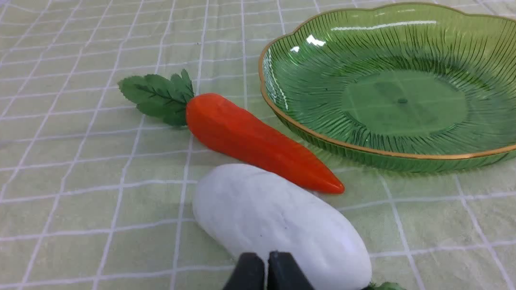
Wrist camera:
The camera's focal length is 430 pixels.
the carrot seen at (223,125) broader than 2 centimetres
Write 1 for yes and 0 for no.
1
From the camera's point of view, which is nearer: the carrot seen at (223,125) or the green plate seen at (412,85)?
The carrot
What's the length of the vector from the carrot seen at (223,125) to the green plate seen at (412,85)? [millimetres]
189 millimetres
